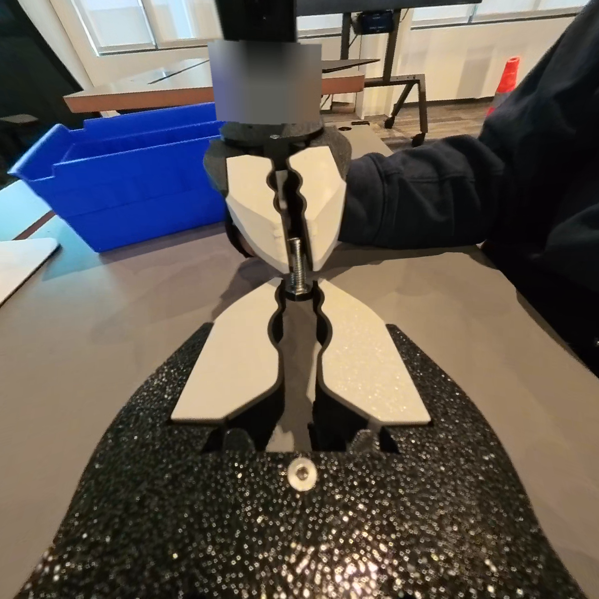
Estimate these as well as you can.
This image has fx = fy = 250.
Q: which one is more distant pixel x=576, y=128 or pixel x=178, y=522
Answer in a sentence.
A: Given pixel x=576, y=128 and pixel x=178, y=522, the farther one from the lens is pixel x=576, y=128.
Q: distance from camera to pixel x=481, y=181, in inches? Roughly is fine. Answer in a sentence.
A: As far as I can tell, pixel x=481, y=181 is 10 inches from the camera.
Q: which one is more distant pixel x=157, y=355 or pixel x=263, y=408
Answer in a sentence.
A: Of pixel x=157, y=355 and pixel x=263, y=408, the more distant from the viewpoint is pixel x=157, y=355.
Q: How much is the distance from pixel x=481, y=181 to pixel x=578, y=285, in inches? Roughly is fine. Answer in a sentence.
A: The distance of pixel x=481, y=181 from pixel x=578, y=285 is about 5 inches.
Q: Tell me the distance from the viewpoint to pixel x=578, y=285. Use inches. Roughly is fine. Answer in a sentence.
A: From where the picture was taken, pixel x=578, y=285 is about 7 inches away.
